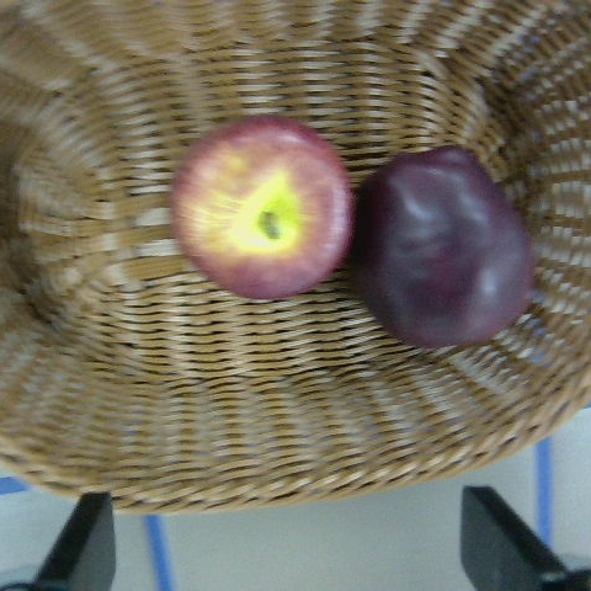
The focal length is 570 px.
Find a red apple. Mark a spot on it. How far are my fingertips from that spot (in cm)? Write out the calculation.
Where the fingertips would meet: pixel (283, 501), depth: about 16.0 cm
Red apple: pixel (261, 200), depth: about 21.8 cm
Forward = object depth - fingertip depth = 21.8 - 16.0 = 5.8 cm
Right of the fingertips: about -0.4 cm
Down from the fingertips: about -9.4 cm
Distance = sqrt(forward^2 + right^2 + down^2) = sqrt(5.8^2 + (-0.4)^2 + (-9.4)^2) = 11.1 cm
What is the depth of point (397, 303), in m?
0.248
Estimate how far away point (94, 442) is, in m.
0.266
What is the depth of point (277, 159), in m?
0.217
